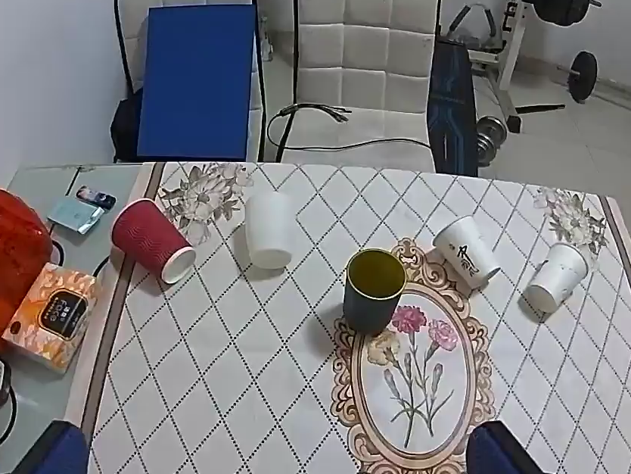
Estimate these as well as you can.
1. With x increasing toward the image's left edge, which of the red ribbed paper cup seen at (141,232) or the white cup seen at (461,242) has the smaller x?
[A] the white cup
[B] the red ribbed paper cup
[A] the white cup
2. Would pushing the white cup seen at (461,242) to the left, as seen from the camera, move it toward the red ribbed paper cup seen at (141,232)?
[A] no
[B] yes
[B] yes
